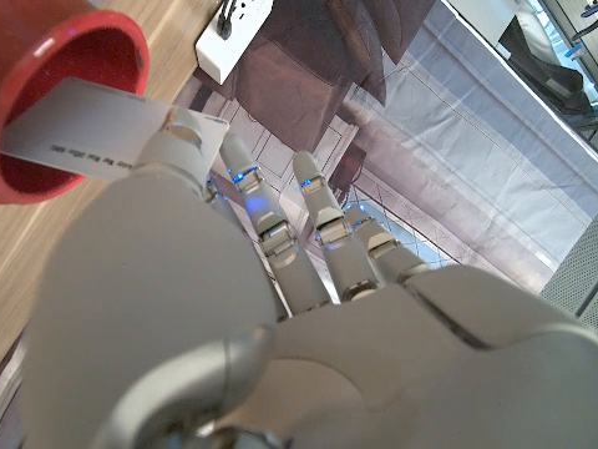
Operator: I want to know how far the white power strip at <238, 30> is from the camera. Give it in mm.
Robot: I'd say 402 millimetres.
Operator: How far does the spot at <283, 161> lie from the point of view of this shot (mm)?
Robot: About 494 millimetres.
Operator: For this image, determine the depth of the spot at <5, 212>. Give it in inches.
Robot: I'd estimate 9 inches.
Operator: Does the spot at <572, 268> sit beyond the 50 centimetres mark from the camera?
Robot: Yes
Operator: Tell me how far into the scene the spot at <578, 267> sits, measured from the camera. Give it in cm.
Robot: Approximately 129 centimetres.
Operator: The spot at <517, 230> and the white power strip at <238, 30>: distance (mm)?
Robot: Roughly 645 millimetres.
